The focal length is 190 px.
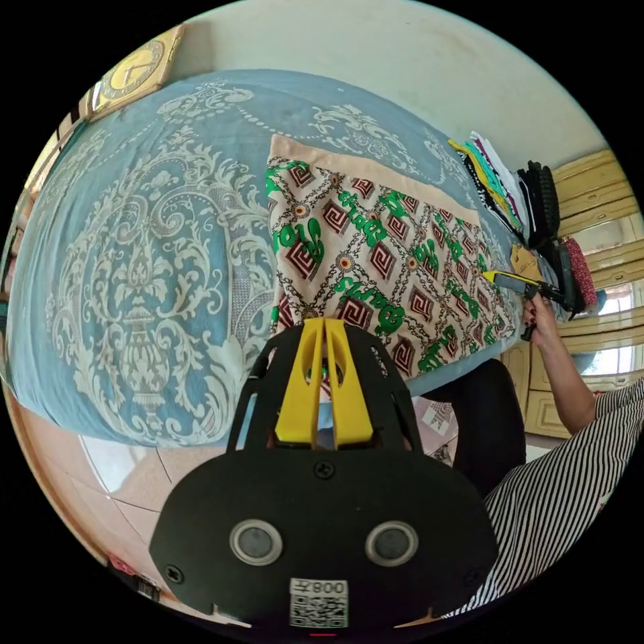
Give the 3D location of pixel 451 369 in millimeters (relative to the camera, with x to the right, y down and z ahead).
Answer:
(271, 89, 346)

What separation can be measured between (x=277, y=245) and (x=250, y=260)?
0.141 ft

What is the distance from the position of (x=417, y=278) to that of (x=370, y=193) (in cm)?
19.1

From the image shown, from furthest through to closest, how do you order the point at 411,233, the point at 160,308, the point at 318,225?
the point at 411,233 > the point at 318,225 > the point at 160,308

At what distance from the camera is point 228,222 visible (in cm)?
23.2

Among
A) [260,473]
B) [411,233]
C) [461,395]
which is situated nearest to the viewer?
[260,473]

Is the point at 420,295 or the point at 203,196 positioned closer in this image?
the point at 203,196

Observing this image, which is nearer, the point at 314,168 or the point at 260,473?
the point at 260,473

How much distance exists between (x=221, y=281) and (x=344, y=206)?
235 mm

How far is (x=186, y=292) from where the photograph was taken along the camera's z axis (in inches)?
8.24

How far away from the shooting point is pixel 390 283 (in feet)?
0.959

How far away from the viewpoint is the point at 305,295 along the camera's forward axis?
0.237 m

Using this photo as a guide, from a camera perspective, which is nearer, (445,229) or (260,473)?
(260,473)

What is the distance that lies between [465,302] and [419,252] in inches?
6.68

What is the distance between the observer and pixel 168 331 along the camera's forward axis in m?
0.193

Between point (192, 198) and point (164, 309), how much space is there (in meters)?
0.183

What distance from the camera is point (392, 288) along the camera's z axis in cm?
29.4

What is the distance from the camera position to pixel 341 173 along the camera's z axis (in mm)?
291

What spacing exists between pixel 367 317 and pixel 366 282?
0.174ft

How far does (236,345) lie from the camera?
222 mm

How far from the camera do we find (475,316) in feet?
1.213

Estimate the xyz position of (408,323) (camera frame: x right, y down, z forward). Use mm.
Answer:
(138, -8, 292)

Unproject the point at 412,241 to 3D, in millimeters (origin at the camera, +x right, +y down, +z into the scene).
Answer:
(177, -175, 332)
